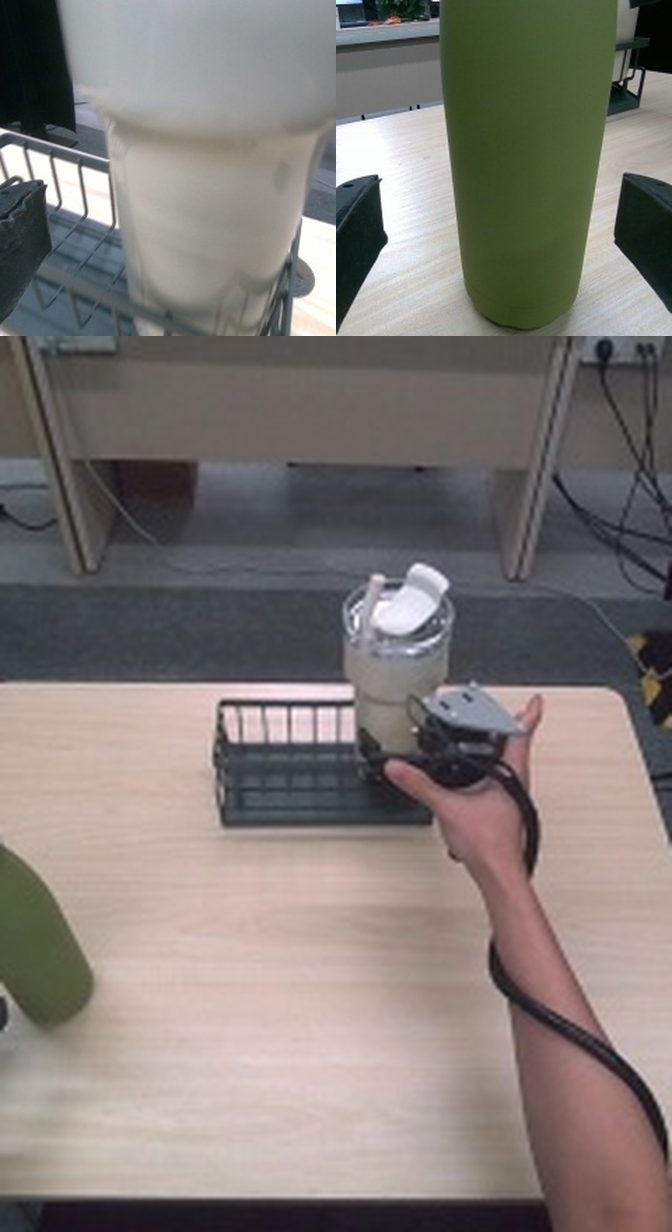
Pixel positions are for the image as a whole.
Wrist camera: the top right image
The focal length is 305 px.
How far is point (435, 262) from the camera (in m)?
0.222
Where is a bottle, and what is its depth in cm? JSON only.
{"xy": [525, 161], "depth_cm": 11.9}
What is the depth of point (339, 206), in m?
0.079
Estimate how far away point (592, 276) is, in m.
0.202
